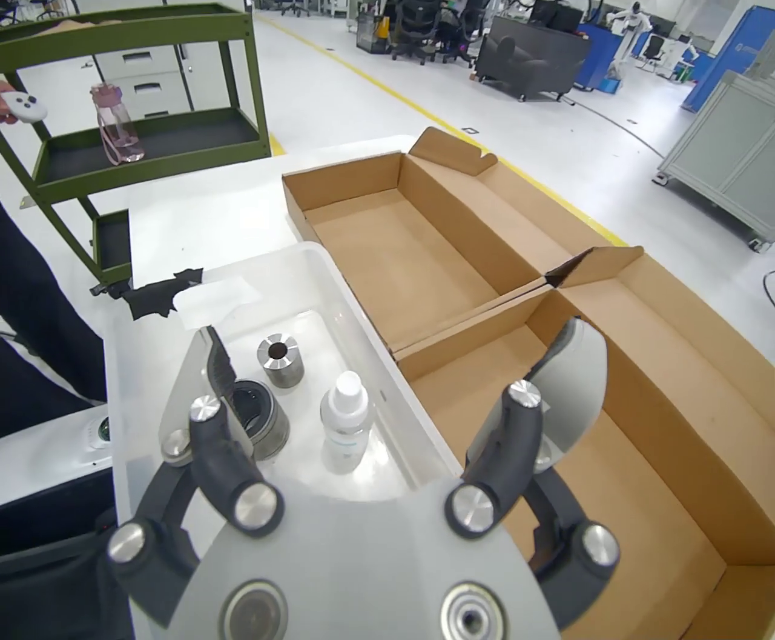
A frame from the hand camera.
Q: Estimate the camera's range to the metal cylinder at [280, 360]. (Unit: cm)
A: 27.0 cm
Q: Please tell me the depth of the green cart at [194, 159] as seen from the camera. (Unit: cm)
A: 86.8 cm
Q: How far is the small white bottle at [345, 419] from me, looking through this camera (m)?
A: 0.184 m
